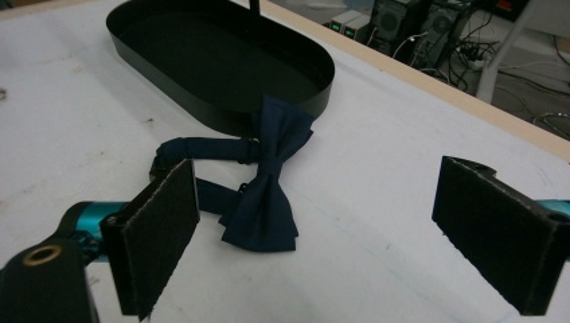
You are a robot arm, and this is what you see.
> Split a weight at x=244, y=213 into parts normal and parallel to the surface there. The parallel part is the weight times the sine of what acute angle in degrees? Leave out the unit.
29
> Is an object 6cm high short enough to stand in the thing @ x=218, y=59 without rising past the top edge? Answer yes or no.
no
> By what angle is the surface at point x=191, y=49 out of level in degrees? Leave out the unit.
1
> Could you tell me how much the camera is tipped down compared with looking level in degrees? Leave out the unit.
48
